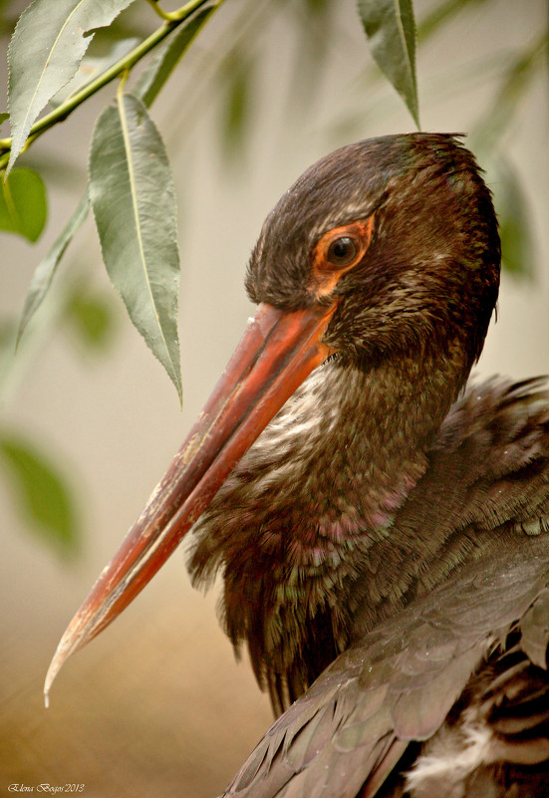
[INFO] longest extent of the green leaf seen at (137, 223): 0.10 m
[INFO] the green leaf seen at (137, 223) depth: 0.42 m
